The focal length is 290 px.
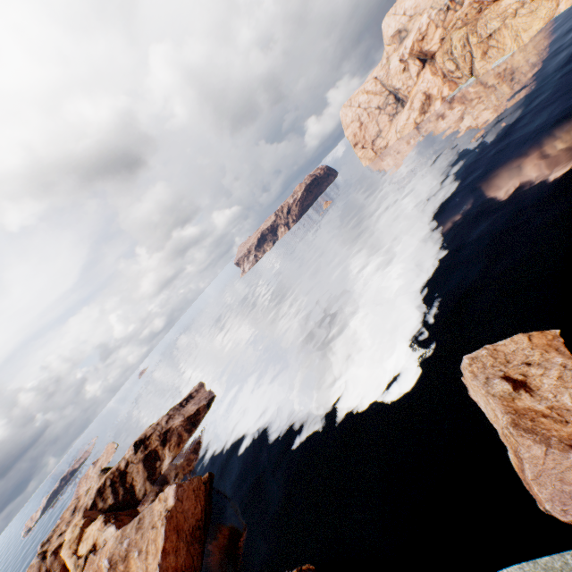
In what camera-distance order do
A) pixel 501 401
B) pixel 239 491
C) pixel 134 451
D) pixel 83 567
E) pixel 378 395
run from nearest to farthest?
pixel 501 401 < pixel 378 395 < pixel 239 491 < pixel 83 567 < pixel 134 451

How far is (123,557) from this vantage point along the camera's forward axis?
41.2 metres

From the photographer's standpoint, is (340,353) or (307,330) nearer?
(340,353)

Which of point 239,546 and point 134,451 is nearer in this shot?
point 239,546

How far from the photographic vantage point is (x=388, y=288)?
5025 cm

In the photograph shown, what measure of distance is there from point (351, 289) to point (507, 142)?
3932 centimetres

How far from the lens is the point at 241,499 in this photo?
41562mm

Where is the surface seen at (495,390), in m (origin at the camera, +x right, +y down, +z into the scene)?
(17.20, 8.54, 23.47)

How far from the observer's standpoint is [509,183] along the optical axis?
44.1 meters

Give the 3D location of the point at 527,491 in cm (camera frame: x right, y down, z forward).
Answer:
(1650, 1400, 1952)

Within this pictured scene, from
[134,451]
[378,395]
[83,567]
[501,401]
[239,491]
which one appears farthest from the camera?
[134,451]

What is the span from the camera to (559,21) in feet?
246

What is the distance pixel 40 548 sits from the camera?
69.6 metres

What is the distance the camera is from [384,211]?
77.8 meters

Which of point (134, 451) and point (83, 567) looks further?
point (134, 451)

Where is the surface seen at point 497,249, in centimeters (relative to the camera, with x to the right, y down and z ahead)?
(2714, -465, 3672)

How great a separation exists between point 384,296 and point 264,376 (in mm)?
32182

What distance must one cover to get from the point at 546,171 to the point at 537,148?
26.5ft

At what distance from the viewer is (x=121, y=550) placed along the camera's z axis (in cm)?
4166

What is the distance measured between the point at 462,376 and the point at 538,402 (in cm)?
720

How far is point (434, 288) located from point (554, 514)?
27499mm

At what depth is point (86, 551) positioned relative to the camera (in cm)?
5453

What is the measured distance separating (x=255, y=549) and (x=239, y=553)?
3075 mm
